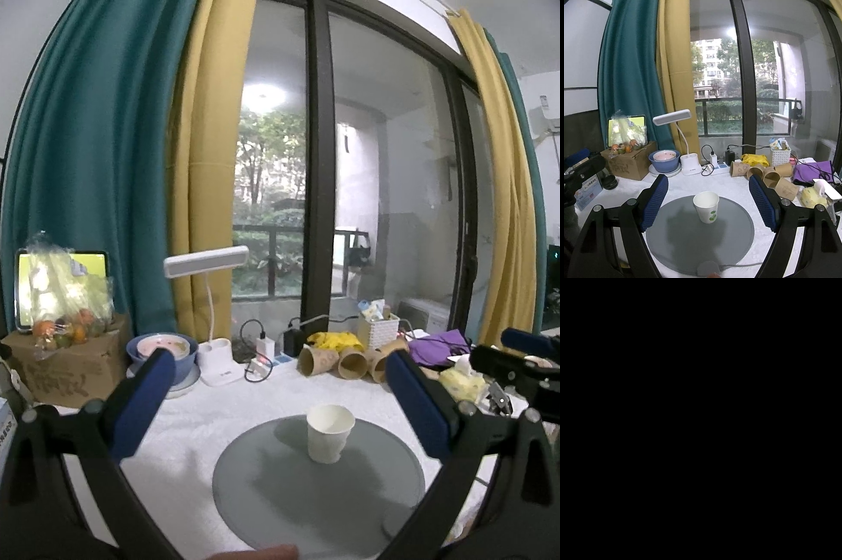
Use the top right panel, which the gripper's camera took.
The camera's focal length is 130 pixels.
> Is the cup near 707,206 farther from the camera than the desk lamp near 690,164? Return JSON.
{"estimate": false}
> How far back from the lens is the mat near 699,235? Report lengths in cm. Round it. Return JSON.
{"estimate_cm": 29}
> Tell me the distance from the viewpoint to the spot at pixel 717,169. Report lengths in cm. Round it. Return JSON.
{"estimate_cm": 62}
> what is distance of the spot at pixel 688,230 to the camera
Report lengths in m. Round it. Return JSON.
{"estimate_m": 0.31}
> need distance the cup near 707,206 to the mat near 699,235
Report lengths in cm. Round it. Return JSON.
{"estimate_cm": 9}
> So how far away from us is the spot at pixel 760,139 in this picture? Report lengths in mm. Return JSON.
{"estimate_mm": 722}
